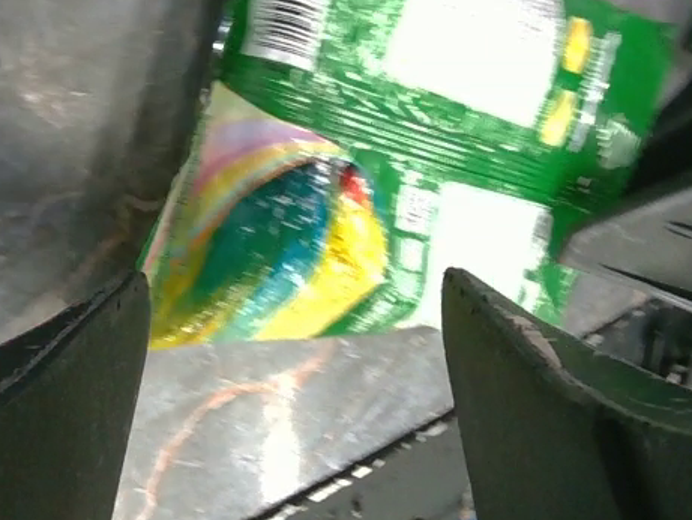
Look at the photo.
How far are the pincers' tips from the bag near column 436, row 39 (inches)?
3.0
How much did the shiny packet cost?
Can't tell from the photo.
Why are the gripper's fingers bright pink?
They aren't pink; the gripper's fingers are dark grey or black.
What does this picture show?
A shiny green packet with colourful patterns and white panels lies on a worn grey surface, with dark gripper fingers in the foreground.
